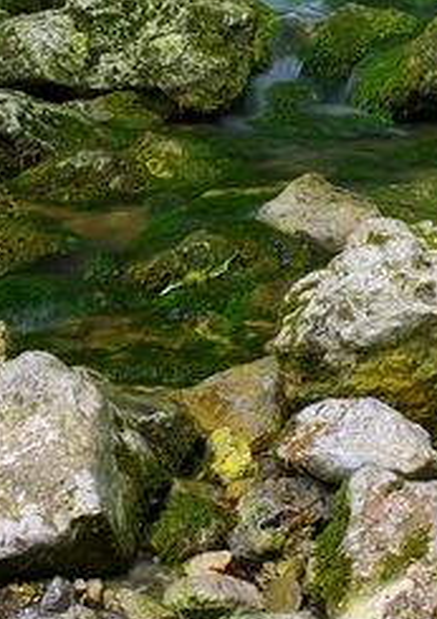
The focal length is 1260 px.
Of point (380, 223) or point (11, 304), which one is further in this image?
point (11, 304)

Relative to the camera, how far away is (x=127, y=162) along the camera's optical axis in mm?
6942

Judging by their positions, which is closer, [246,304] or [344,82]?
[246,304]

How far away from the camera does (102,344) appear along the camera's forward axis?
5.31 meters

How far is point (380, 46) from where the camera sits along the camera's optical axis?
29.2 feet

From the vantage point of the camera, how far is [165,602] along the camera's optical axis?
3.83 meters

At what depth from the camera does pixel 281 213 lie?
6.06 m

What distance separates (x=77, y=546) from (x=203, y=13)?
514cm

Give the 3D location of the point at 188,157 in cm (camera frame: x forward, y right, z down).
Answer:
(718, -17, -87)

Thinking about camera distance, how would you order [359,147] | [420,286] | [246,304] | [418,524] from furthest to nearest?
[359,147], [246,304], [420,286], [418,524]

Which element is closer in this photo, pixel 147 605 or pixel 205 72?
pixel 147 605

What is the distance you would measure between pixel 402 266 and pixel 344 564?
1.19 metres

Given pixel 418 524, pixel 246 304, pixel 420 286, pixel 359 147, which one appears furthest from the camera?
pixel 359 147

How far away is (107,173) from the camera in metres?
6.83

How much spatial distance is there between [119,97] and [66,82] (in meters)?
0.34

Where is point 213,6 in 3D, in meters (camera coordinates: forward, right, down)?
(8.24, -0.03, -2.00)

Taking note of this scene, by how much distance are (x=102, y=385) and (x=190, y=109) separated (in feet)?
12.2

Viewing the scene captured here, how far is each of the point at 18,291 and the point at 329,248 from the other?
144 cm

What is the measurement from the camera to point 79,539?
3797 mm

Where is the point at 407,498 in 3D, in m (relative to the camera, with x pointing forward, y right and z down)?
(3.75, 0.56, 0.55)

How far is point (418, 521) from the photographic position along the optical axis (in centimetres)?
367

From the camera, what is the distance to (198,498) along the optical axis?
4249 millimetres

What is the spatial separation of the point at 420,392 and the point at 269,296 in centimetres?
131
